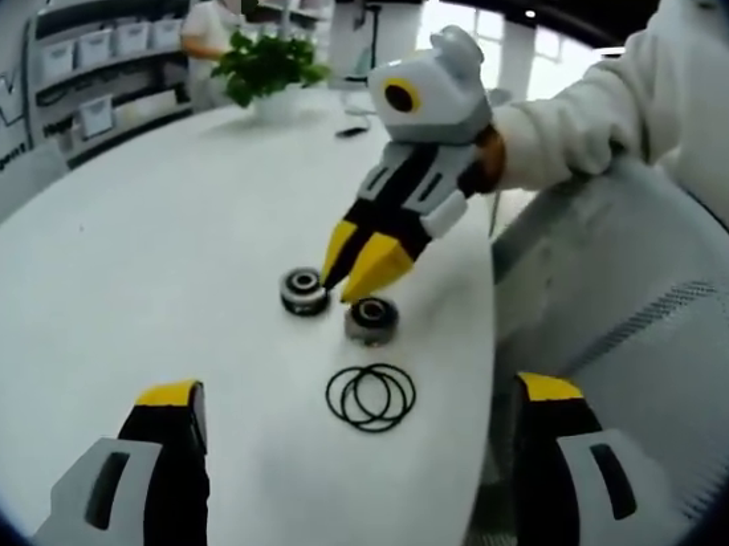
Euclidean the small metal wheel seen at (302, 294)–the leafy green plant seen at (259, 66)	712 millimetres
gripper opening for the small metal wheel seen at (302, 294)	38 millimetres
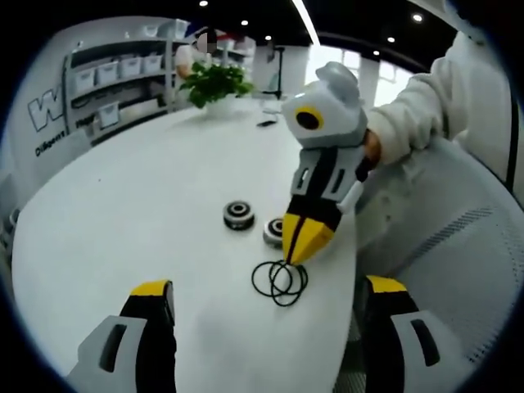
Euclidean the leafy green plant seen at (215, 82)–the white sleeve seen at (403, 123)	747 millimetres
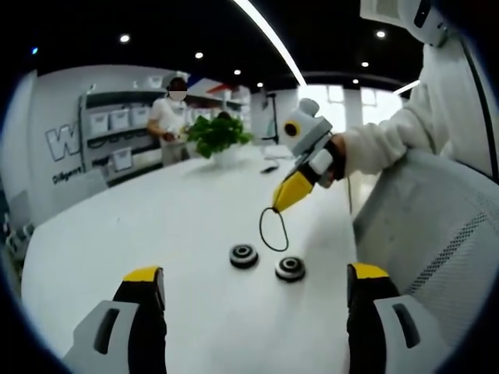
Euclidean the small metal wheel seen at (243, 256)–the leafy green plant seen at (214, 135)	708 millimetres
